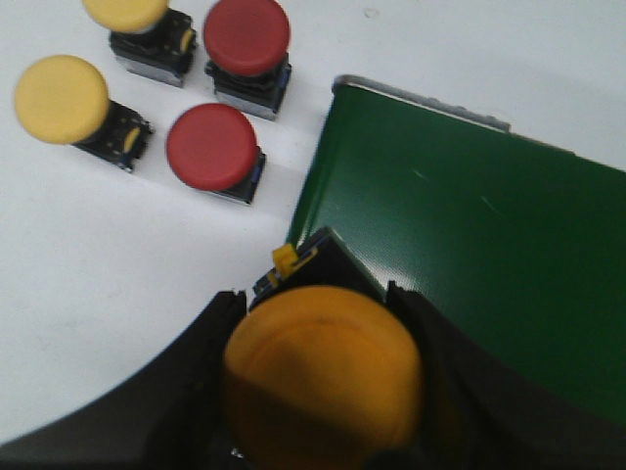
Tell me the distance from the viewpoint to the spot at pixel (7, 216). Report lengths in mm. 265 millimeters
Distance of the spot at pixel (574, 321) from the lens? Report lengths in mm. 210 millimeters
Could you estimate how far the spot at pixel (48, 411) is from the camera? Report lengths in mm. 256 millimeters
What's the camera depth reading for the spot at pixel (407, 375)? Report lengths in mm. 91 millimeters
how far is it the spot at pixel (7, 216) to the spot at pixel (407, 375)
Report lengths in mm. 256 millimeters
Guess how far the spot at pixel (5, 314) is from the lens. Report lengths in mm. 260 millimeters
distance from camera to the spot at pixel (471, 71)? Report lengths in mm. 292 millimeters
